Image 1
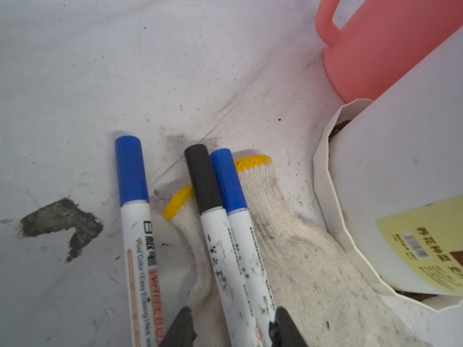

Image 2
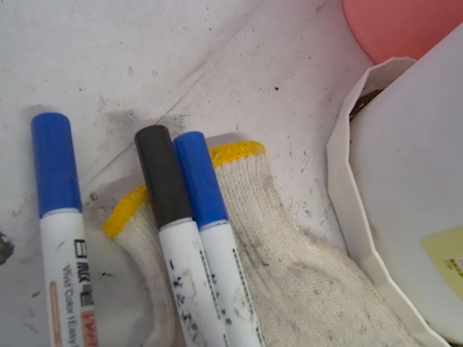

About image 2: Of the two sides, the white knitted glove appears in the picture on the right.
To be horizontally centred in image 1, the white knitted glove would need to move left.
